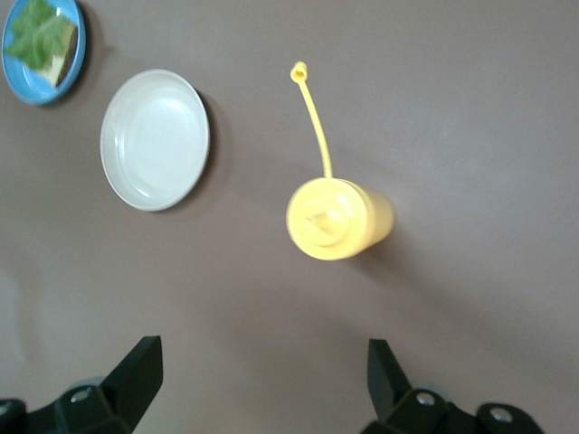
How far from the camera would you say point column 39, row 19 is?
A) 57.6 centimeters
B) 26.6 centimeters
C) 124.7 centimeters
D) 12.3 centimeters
A

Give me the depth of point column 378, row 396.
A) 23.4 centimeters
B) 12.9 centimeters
B

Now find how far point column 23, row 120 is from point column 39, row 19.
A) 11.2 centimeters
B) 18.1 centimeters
B

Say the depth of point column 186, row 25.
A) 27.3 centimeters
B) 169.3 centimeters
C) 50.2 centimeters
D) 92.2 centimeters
C

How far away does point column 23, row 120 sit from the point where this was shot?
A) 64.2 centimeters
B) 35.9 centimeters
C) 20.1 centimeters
A

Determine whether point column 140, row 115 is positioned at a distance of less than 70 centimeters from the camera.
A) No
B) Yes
B

